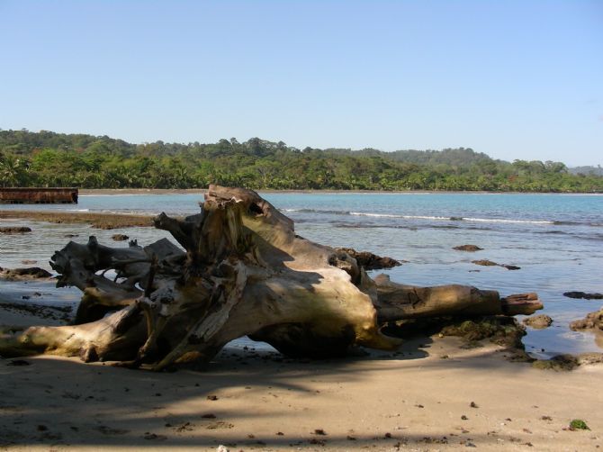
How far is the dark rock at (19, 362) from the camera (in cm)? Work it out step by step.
Edges: (8, 362), (30, 362)
Real size ≈ 19.0 cm
Size in pixels = 30 - 8 = 22 px
Focal length ≈ 660 px
Depth = focal length × real size / size in pixels = 660 × 19.0 / 22 = 570.0 cm
